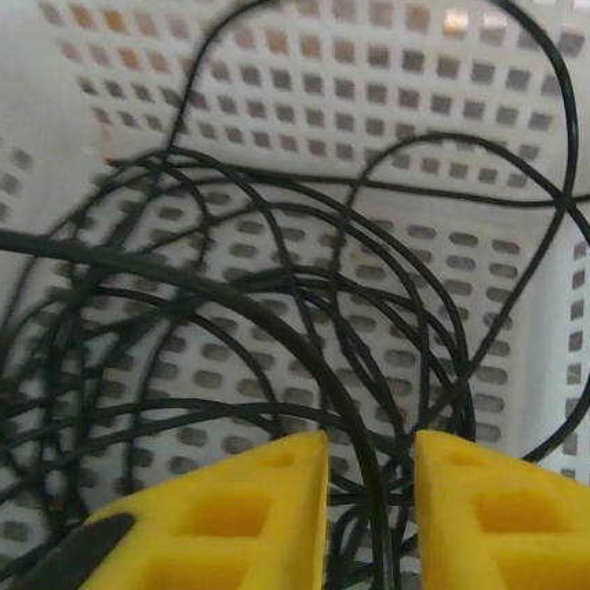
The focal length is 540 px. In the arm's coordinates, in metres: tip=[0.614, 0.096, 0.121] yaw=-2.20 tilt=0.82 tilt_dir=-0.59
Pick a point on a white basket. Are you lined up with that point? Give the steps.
White basket: pixel (61, 31)
Spot straight below the gripper: (384, 460)
Offset right in the image ≈ -0.102 m
Offset up in the image ≈ 0.128 m
Image right, in the arm's axes = (cos(yaw), sin(yaw)) = (cos(-2.20), sin(-2.20)) = (-0.589, -0.808)
Image up, in the arm's axes = (-sin(yaw), cos(yaw)) = (0.808, -0.589)
Move = offset right × image right + offset up × image up = -0.102 × (-0.589, -0.808) + 0.128 × (0.808, -0.589) = (0.164, 0.007) m
Target = tip + move = (0.614, 0.096) + (0.164, 0.007) = (0.778, 0.103) m
Distance to move = √(0.164² + 0.007²) = 0.164 m
Lined up (within 0.02 m)? 0.164 ≥ 0.02, so no
